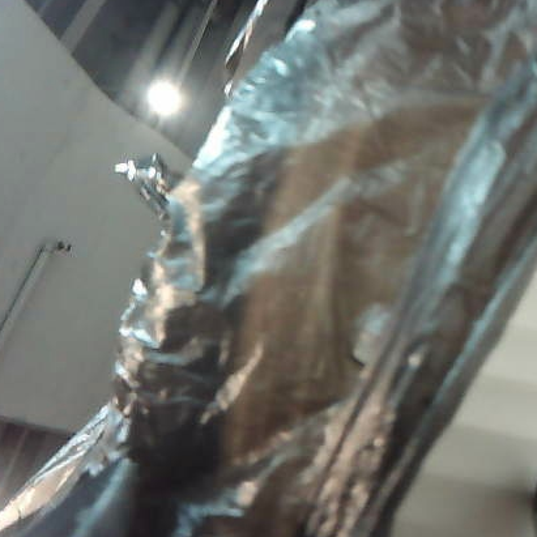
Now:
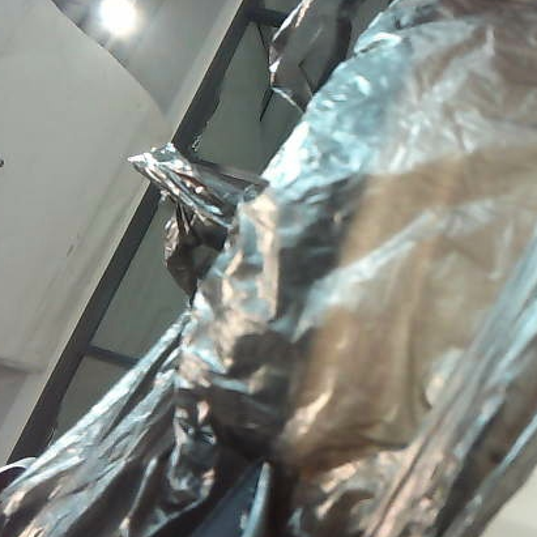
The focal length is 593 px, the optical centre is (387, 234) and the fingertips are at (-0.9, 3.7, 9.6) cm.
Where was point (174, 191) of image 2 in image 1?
[147, 197]
